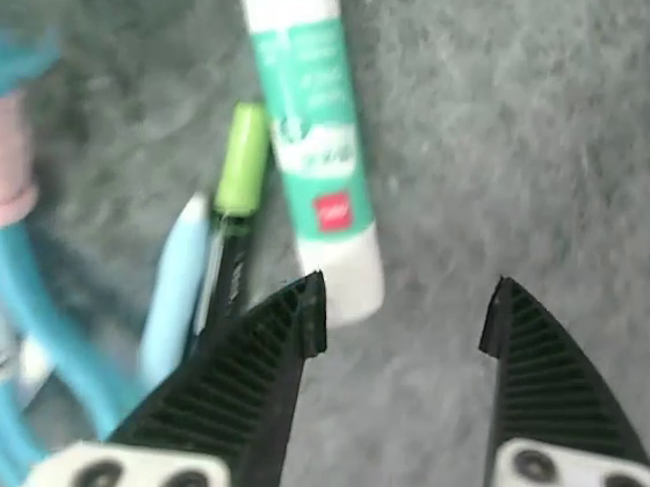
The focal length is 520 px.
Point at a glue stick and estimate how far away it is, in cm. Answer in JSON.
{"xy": [309, 152], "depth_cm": 11.7}
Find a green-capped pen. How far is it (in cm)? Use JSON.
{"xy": [239, 162], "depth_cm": 12.5}
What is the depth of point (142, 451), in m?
0.075
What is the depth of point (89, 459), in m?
0.071
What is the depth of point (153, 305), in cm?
13.7
